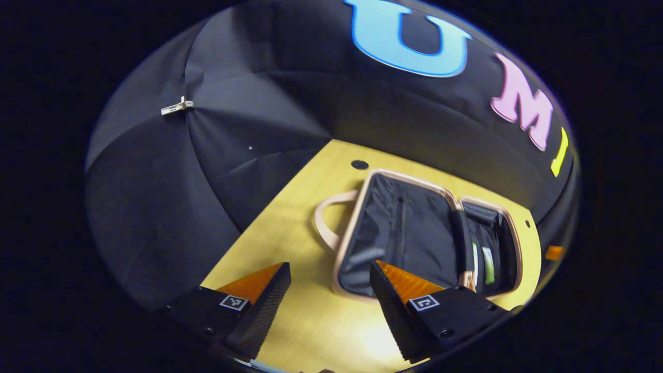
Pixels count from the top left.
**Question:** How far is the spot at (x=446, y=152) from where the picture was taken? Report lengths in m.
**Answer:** 0.430 metres.

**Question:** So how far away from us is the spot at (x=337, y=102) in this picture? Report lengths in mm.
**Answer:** 432 millimetres.

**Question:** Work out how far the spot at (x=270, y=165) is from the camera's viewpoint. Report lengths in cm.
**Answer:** 55.8 centimetres.

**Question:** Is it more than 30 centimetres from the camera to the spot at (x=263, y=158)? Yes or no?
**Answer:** Yes.

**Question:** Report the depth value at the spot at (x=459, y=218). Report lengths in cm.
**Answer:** 27.4 centimetres.

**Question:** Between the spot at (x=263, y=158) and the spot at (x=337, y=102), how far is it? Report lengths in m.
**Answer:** 0.324 metres.

